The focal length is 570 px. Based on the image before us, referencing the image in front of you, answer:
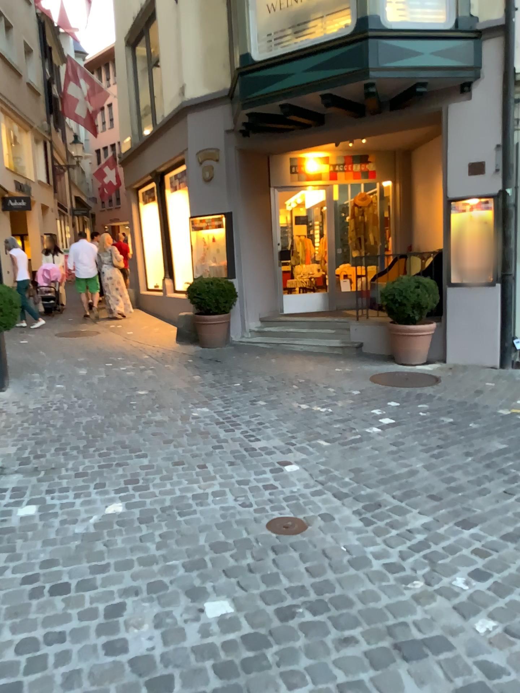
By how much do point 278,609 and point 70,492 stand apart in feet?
5.28

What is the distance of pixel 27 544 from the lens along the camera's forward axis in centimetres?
269

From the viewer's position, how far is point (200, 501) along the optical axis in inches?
125

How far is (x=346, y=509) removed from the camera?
3033 millimetres

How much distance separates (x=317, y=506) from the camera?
3.08 meters

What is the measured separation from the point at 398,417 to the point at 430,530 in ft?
6.25

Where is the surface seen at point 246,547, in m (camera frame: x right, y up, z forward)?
(-0.06, -0.96, 2.66)

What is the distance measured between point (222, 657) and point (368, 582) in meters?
0.71

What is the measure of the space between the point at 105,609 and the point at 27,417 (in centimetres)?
301

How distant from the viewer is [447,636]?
1.99 meters

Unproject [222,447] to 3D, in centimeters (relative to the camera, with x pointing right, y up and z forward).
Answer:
(-26, -76, 405)

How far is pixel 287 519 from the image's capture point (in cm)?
292

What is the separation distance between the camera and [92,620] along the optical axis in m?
2.12

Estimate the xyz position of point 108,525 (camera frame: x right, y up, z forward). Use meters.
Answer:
(-0.75, -0.93, 2.88)

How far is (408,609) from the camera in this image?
7.05 feet

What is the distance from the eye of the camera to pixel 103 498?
10.5 ft
